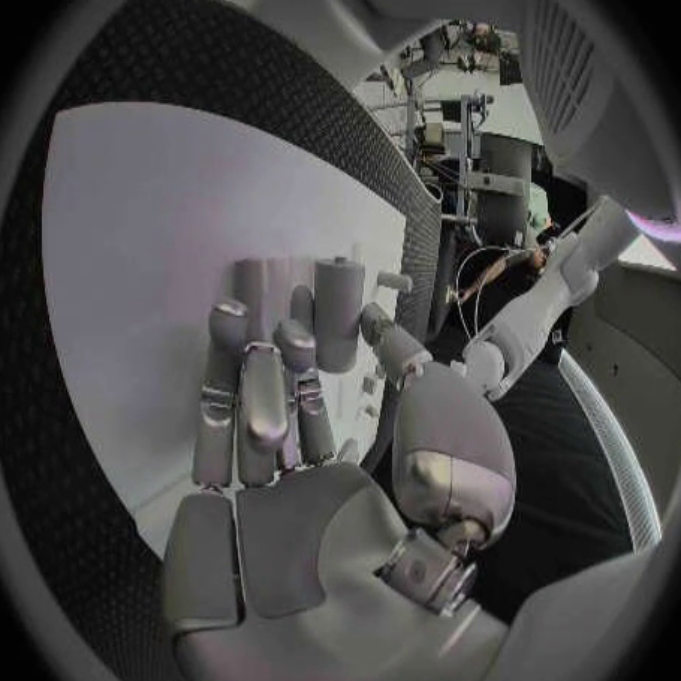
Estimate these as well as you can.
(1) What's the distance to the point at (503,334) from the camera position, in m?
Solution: About 0.32 metres
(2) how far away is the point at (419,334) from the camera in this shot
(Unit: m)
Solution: About 0.58 metres
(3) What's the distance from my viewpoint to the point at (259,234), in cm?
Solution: About 11 centimetres
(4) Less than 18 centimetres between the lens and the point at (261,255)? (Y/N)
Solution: Y
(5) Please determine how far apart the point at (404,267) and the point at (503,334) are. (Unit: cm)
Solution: About 23 centimetres
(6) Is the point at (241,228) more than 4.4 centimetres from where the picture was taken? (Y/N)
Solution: Y
